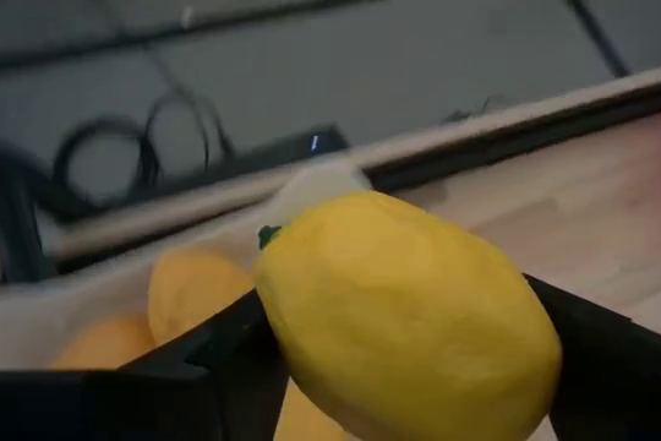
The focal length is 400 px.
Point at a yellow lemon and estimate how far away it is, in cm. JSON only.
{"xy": [409, 319], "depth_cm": 6.5}
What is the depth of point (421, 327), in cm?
6.5
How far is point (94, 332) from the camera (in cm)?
18.1
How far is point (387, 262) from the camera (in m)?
0.069
